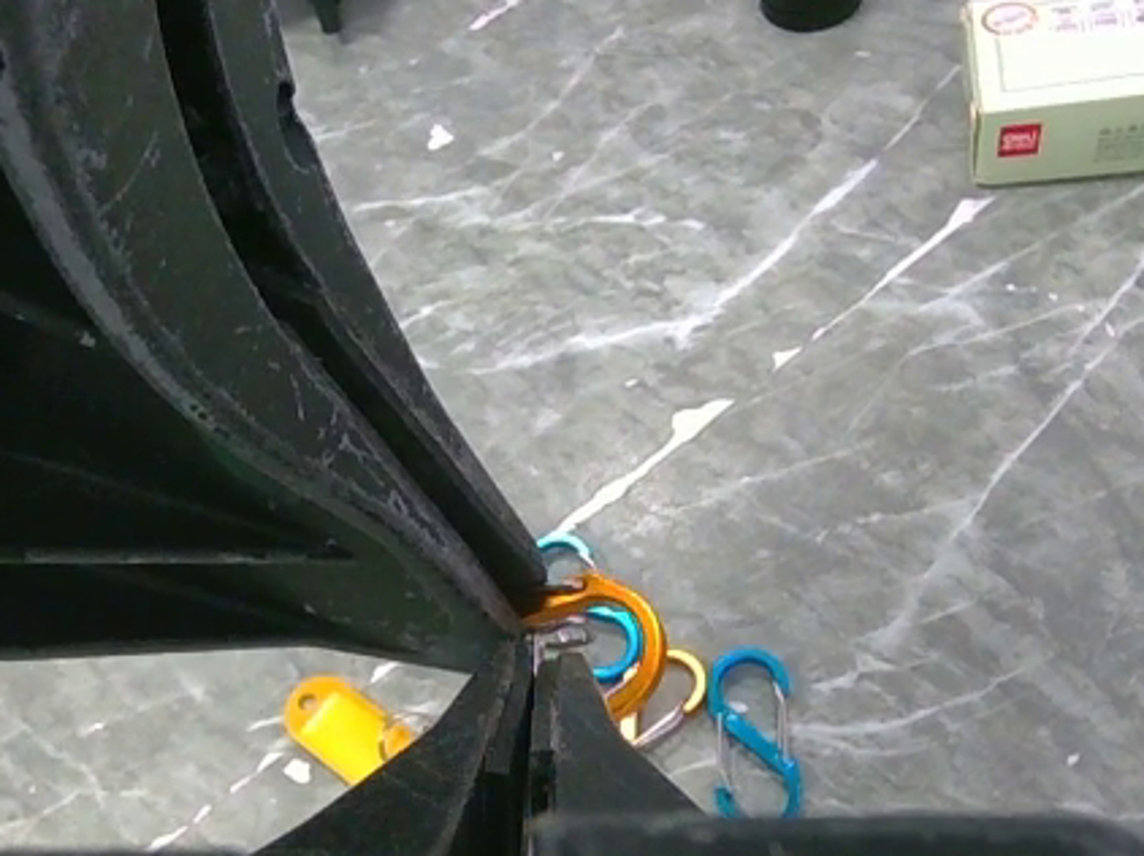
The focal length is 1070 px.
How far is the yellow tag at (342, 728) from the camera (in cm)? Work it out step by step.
Real span ≈ 2.3 cm
Endpoints: (320, 759), (367, 696)
Span in the image = √((367 − 320)² + (759 − 696)²) = 79 px
Distance from the camera = focal length × real span / span in the image = 1070 × 2.3 / 79 = 31.2 cm
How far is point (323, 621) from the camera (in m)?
0.15
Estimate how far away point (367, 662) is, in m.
0.33
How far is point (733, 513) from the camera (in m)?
0.33
